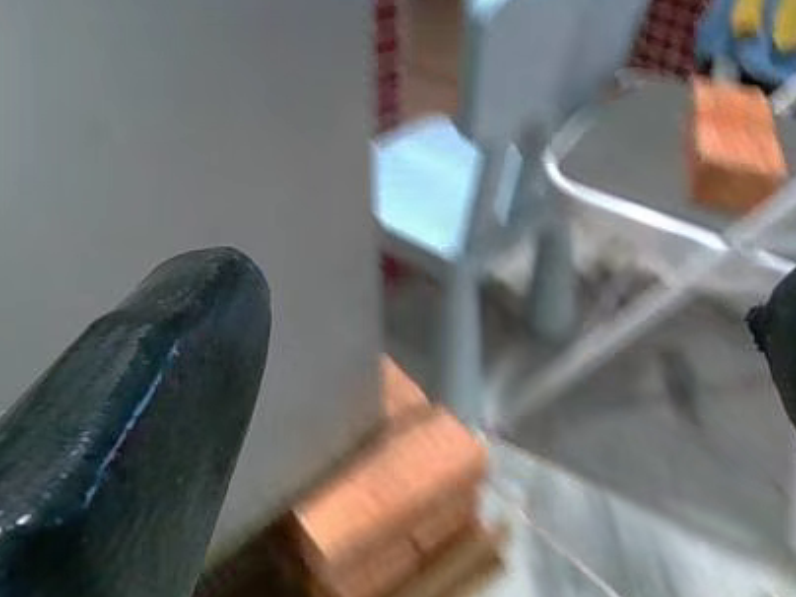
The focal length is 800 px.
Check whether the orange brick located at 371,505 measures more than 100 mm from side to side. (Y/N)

N

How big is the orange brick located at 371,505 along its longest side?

211 mm

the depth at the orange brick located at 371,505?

788 mm

